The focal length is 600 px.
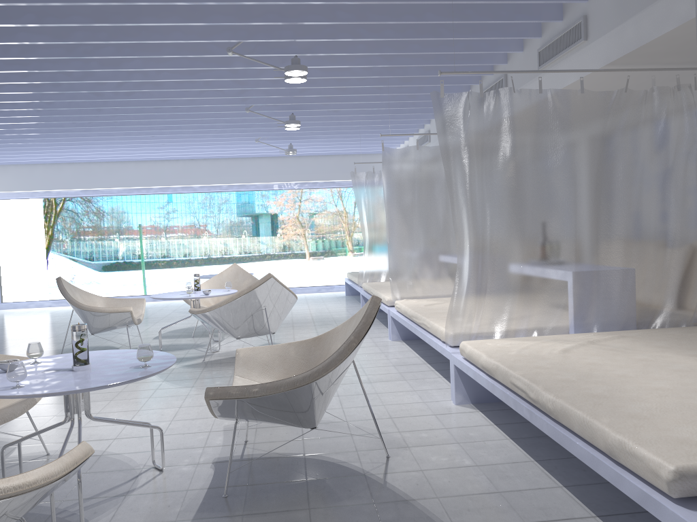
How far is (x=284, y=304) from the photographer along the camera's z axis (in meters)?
5.11

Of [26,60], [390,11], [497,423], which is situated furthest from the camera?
[26,60]

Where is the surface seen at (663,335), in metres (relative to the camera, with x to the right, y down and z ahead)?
(1.75, 0.41, 3.35)

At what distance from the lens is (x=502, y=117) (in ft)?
11.8

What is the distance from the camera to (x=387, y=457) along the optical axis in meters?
2.80

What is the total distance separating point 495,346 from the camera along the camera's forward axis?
3274 millimetres

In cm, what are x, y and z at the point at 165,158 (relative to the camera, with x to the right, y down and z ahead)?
(-314, -176, 1038)

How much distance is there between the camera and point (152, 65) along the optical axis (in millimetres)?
4910

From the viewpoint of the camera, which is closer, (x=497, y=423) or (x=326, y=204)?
(x=497, y=423)

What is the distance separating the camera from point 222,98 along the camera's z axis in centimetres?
635

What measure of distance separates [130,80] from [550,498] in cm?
467

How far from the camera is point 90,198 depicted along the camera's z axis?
1201 centimetres

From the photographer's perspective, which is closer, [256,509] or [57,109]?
[256,509]

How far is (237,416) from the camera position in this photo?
246 cm

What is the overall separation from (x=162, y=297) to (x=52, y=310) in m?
5.29

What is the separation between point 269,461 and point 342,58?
137 inches

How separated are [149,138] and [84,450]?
23.7ft

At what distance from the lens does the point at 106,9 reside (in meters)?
3.86

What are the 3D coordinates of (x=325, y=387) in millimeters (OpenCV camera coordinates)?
(-93, 517, 2460)

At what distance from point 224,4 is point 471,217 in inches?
83.4

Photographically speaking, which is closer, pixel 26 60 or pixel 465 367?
pixel 465 367

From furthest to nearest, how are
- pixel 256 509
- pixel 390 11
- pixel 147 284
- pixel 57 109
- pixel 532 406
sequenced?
pixel 147 284, pixel 57 109, pixel 390 11, pixel 532 406, pixel 256 509

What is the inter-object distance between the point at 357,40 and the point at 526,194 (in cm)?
176
